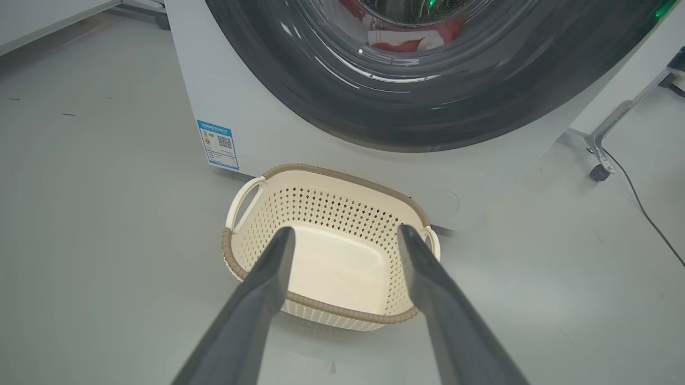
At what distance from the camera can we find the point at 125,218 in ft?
1.377

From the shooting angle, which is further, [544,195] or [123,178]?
[544,195]

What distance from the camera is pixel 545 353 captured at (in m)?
0.532

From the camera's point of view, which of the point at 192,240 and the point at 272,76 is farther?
the point at 192,240

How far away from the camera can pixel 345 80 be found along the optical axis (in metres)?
0.340

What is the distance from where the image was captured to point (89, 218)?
400 millimetres

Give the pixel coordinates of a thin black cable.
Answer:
(641,208)

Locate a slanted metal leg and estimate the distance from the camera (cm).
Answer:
[615,114], 86.1 cm

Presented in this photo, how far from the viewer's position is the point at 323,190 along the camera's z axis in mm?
472

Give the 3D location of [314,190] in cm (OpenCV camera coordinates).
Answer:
(-5.3, -2.5, 47.4)

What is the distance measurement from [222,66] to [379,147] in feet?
0.858

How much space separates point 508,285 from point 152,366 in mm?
694

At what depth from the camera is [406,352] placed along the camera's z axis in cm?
44.7

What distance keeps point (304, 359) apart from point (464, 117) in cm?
41.2

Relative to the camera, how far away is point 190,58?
0.375 m

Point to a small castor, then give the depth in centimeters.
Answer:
(599,172), 90.7 centimeters

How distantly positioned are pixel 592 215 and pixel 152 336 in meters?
1.270

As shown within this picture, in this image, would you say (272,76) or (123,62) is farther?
(123,62)

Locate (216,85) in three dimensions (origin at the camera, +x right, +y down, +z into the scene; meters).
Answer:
(-0.199, -0.186, 0.403)

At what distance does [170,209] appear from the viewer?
453mm
